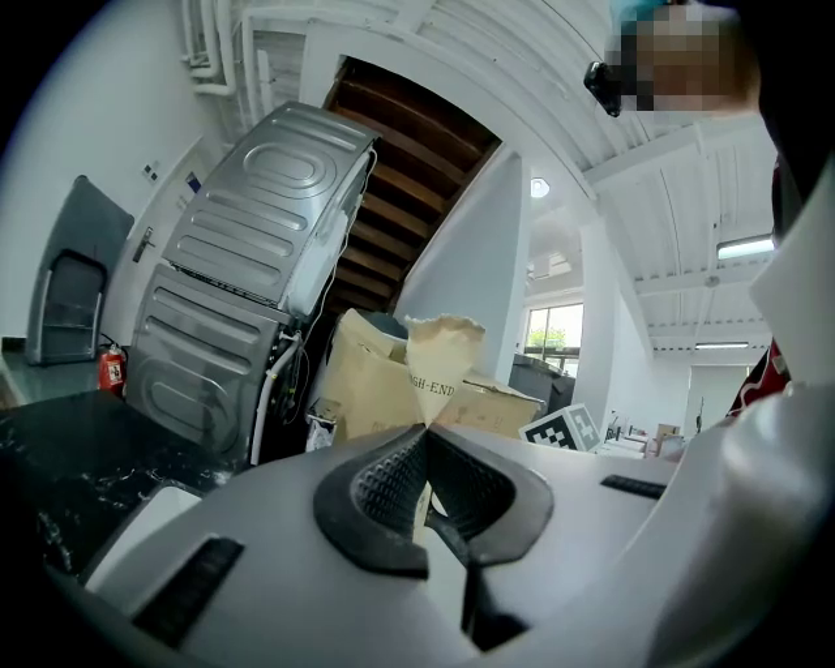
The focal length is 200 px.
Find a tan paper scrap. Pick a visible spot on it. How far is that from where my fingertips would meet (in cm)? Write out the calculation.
Where the fingertips would meet: pixel (432, 421), depth ≈ 11.0 cm
Tan paper scrap: pixel (441, 359), depth ≈ 11.0 cm
Ahead = object depth - fingertip depth = 11.0 - 11.0 = 0.0 cm
Right of the fingertips ≈ 0.5 cm
Down from the fingertips ≈ -3.7 cm
Distance = sqrt(ahead^2 + right^2 + down^2) = sqrt(0.0^2 + 0.5^2 + (-3.7)^2) = 3.7 cm
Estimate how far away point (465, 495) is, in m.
0.072
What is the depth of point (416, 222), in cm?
165.9
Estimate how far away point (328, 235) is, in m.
0.685
